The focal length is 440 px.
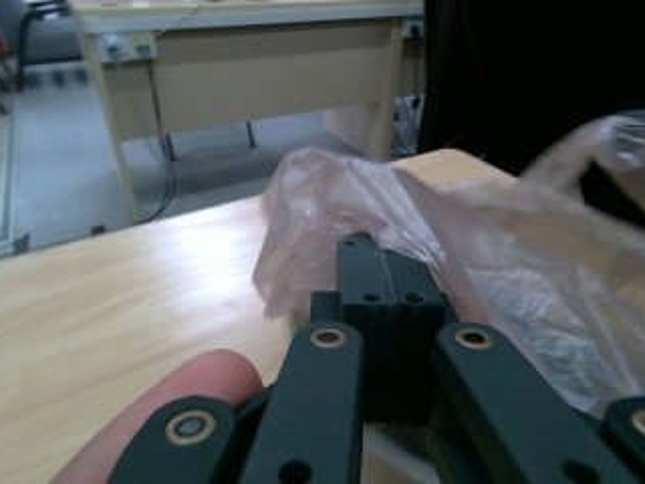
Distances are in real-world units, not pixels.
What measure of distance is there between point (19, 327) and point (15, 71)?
3.489m

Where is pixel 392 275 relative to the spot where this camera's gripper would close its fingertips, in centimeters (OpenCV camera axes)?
(0.2, 0.0, -1.9)

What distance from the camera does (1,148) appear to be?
2202 millimetres

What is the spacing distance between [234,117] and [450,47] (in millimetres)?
811

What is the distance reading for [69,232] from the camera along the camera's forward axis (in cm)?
161.5

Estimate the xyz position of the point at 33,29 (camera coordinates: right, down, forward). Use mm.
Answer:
(-1942, -1430, 2973)

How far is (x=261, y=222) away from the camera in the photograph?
0.505 m

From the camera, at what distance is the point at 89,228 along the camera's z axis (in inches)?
64.42

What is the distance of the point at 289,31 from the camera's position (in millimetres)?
1602

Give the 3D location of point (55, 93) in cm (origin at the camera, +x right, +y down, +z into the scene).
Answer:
(-178.5, -99.2, 295.7)

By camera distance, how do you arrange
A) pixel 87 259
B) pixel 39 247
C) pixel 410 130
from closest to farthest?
1. pixel 87 259
2. pixel 39 247
3. pixel 410 130

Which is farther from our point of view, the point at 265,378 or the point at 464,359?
the point at 265,378

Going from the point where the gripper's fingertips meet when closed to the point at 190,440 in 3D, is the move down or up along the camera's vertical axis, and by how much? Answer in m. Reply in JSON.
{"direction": "down", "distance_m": 0.017}

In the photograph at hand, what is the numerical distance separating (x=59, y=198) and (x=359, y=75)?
4.403 ft

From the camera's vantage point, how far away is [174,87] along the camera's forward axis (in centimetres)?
150.2

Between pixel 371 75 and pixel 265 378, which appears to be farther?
pixel 371 75

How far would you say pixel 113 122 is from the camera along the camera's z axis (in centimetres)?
146.9

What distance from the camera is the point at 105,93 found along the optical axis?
1410 millimetres

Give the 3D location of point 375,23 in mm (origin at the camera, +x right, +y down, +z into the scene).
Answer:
(215, -878, 1745)

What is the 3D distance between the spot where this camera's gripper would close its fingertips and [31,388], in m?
0.320

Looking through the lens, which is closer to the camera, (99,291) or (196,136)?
(99,291)

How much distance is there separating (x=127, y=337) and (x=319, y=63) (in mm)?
1581

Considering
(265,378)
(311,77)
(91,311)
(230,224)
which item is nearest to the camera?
(265,378)

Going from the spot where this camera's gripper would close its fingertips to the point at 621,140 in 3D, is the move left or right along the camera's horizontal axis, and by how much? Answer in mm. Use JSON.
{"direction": "right", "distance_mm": 114}

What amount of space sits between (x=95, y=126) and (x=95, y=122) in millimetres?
56

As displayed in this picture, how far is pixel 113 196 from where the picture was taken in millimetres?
1838

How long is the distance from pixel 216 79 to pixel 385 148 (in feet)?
2.851
